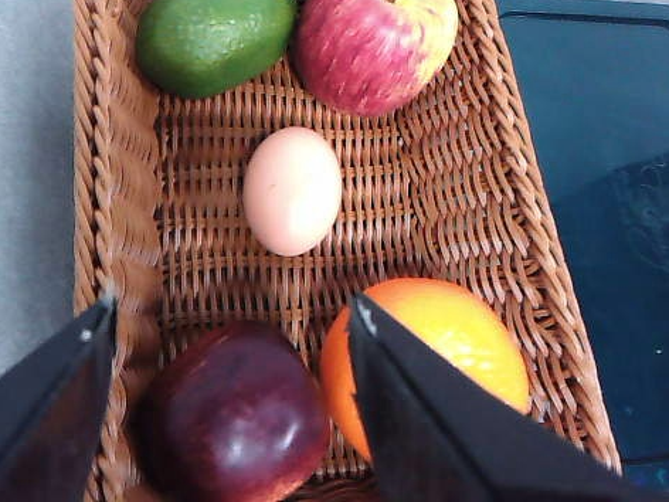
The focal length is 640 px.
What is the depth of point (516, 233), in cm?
28.0
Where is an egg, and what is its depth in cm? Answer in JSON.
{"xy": [292, 190], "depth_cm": 27.2}
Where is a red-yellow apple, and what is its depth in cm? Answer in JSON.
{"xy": [374, 30], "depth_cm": 27.5}
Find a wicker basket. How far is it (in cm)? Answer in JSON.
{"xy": [101, 104], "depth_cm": 25.2}
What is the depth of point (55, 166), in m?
0.306
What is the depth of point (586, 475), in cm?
7.1
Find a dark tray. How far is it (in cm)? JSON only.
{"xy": [604, 104], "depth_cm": 38.3}
